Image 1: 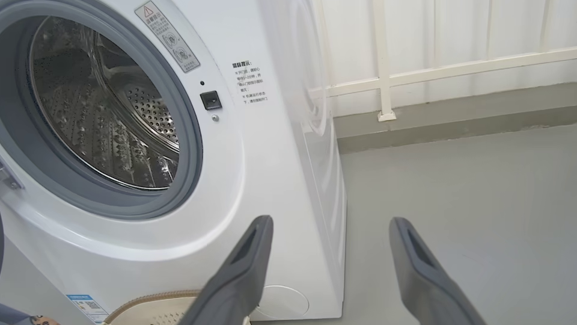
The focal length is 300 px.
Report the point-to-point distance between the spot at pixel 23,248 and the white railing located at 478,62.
Roughly 133.8 cm.
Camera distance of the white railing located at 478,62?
Roughly 97.4 cm.
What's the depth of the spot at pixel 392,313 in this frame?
Roughly 52.0 cm.
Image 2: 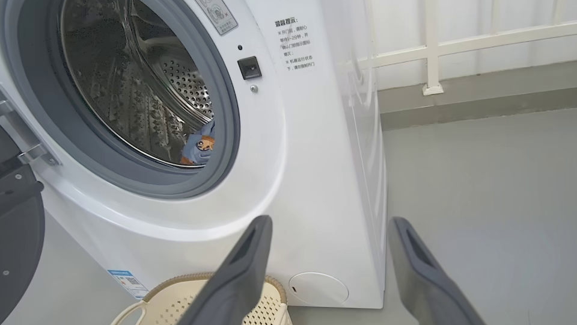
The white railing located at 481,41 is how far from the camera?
Roughly 87.7 cm.
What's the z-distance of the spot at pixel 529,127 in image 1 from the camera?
Roughly 91.5 cm.
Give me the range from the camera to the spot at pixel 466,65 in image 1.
Roughly 98.5 cm.
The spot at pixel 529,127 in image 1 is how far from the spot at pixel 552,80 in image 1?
Roughly 28.5 cm.
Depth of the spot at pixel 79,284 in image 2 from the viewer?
Roughly 86.2 cm.
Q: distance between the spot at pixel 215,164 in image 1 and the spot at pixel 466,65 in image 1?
Roughly 98.7 cm.
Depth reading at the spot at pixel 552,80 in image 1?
Roughly 100.9 cm.
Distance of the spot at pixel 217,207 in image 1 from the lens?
Roughly 45.9 cm.
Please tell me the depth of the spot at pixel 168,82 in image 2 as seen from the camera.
Roughly 67.4 cm.
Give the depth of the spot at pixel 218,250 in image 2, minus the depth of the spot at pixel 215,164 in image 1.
7.3 cm.
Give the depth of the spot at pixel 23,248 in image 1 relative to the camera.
Roughly 57.3 cm.
